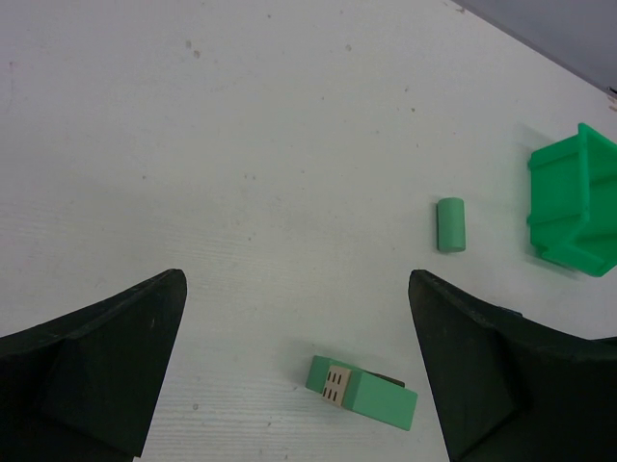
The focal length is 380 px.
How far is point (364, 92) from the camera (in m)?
0.432
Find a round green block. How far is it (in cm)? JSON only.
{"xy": [450, 207], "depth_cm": 43.0}
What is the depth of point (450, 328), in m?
0.106
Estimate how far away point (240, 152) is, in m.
0.347
